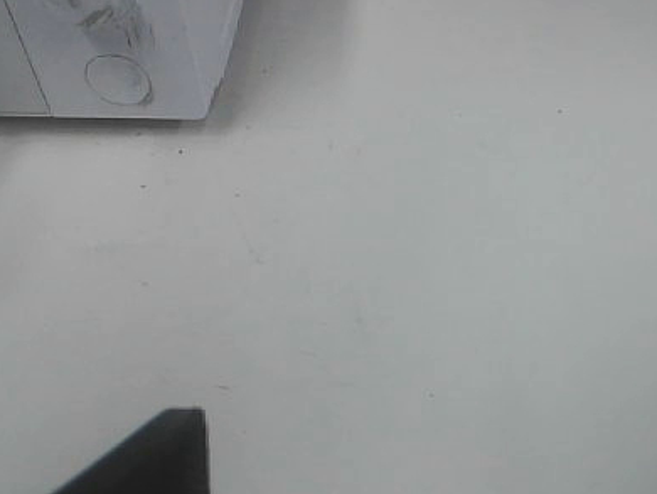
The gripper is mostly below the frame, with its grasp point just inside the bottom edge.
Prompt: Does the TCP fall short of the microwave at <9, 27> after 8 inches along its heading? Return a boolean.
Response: True

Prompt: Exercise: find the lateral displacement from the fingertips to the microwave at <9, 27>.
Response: Just about 9.1 inches to the left.

